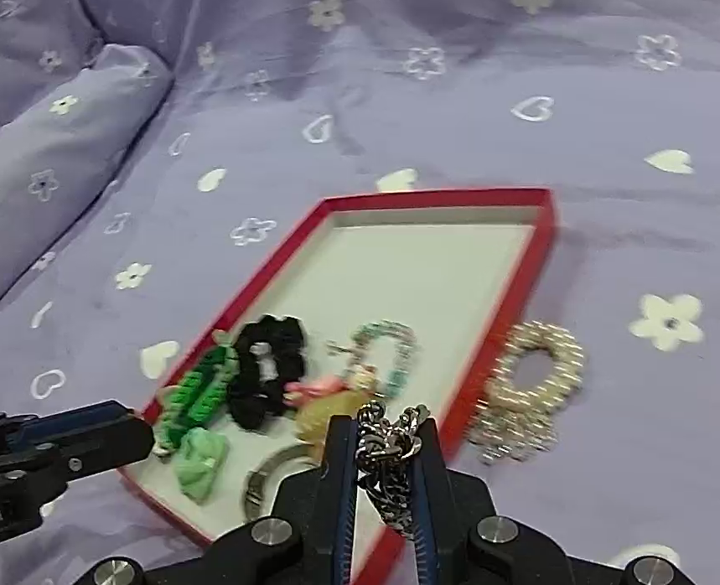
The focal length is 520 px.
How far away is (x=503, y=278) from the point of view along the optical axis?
32.0 cm

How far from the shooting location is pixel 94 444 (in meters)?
0.178

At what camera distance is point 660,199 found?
308 millimetres

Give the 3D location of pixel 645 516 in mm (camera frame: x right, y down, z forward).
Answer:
(123, 97, 183)

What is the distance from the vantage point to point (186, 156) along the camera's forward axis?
0.646 meters

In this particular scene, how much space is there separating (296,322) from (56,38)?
833mm

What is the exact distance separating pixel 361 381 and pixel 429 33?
40.1 cm

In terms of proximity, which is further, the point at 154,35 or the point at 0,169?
the point at 154,35

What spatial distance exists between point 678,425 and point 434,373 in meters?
0.137

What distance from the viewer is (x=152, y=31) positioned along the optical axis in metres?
0.718

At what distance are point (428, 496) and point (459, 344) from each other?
20.9cm

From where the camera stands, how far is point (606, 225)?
1.041 feet

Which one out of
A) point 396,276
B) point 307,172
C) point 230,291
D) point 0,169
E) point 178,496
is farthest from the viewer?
point 0,169

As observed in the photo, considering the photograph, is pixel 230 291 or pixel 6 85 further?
pixel 6 85

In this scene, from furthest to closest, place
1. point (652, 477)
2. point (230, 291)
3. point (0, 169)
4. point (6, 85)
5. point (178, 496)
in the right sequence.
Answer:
point (6, 85), point (0, 169), point (230, 291), point (178, 496), point (652, 477)

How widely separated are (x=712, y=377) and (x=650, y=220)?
0.126 meters

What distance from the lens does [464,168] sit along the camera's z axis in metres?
0.428

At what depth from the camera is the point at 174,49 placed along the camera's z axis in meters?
0.720

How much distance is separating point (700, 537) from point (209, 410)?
0.292m

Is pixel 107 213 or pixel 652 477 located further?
pixel 107 213

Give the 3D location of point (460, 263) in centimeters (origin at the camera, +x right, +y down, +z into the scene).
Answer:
(6.8, -2.0, 34.6)

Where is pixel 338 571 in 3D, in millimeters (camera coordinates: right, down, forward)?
(-4, 44, 73)

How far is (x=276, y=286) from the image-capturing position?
1.350 ft
